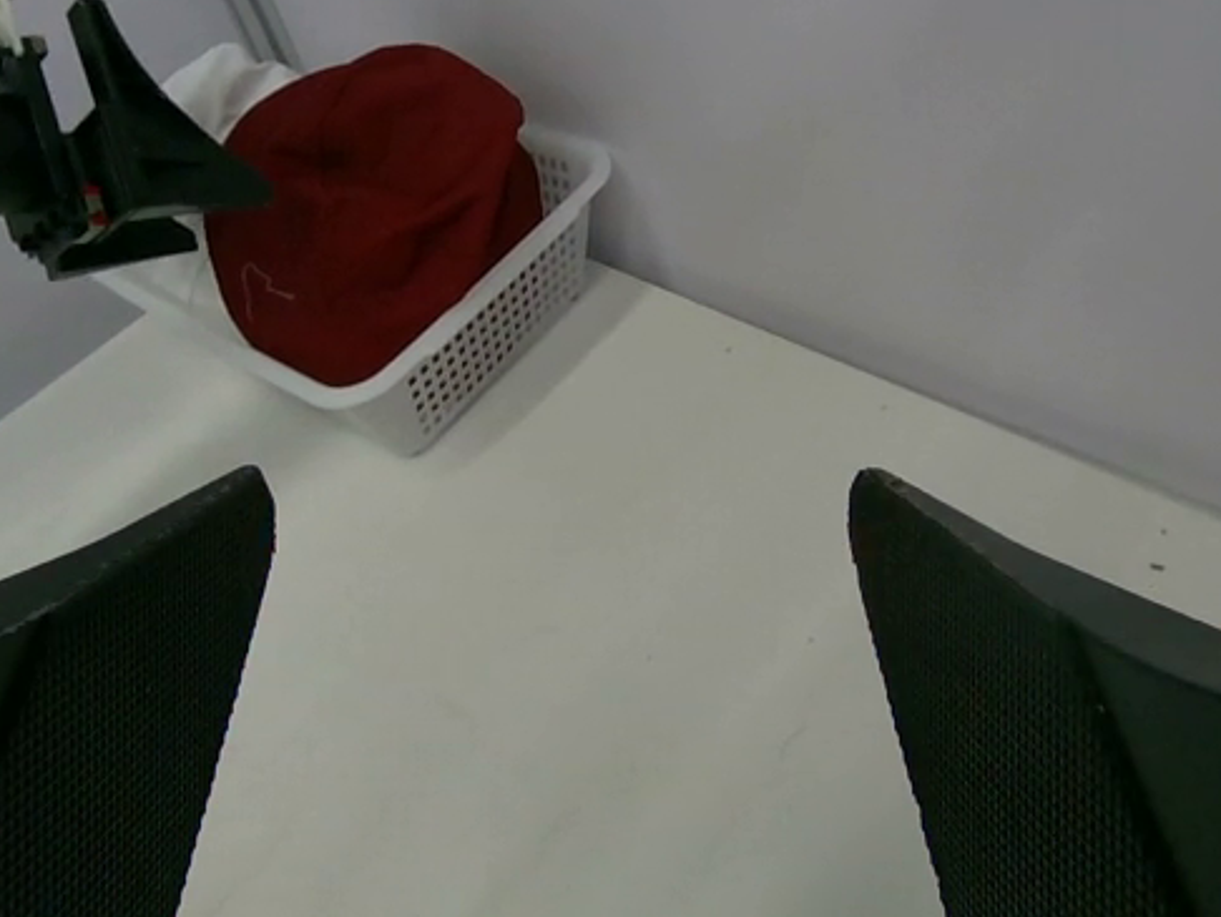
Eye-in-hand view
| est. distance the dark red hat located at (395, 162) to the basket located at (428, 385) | 14 centimetres |
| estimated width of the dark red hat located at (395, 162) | 22 centimetres |
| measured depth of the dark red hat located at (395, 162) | 57 centimetres |
